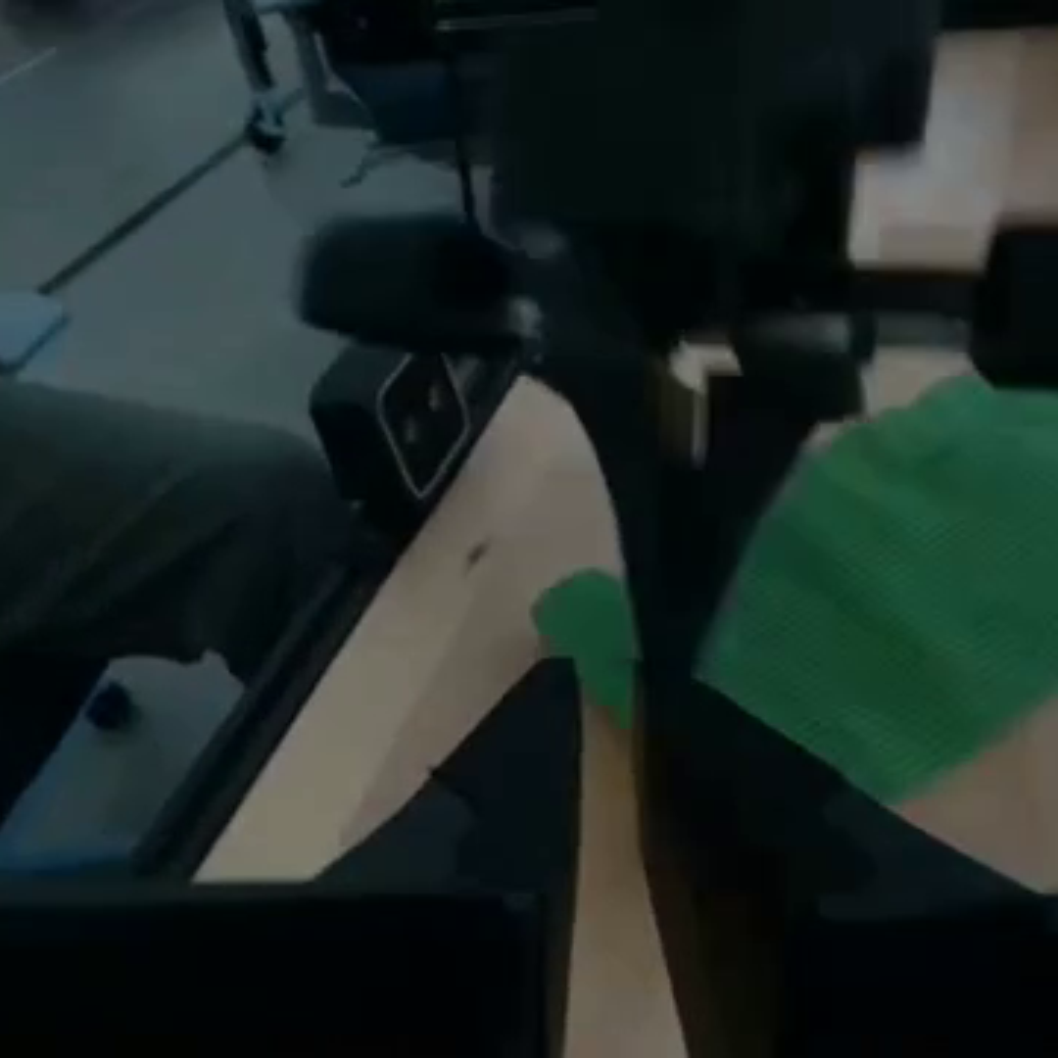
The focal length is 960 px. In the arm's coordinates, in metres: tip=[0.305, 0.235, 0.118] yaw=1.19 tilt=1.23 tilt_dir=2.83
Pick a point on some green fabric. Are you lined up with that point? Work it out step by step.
Green fabric: at (1003, 524)
Where the gripper would land if lowered straight down: below the image
Offset right in the image ≈ 0.110 m
Offset up in the image ≈ 0.138 m
Image right, in the arm's axes = (cos(yaw), sin(yaw)) = (cos(1.19), sin(1.19)) = (0.372, 0.928)
Image up, in the arm's axes = (-sin(yaw), cos(yaw)) = (-0.928, 0.372)
Move = offset right · image right + offset up · image up = 0.110 · (0.372, 0.928) + 0.138 · (-0.928, 0.372) = (-0.087, 0.153) m
Goal = tip + move = (0.305, 0.235) + (-0.087, 0.153) = (0.218, 0.388) m
Length of the move = √((-0.087)² + 0.153²) = 0.176 m
Lined up (within 0.02 m)? 0.176 ≥ 0.02, so no
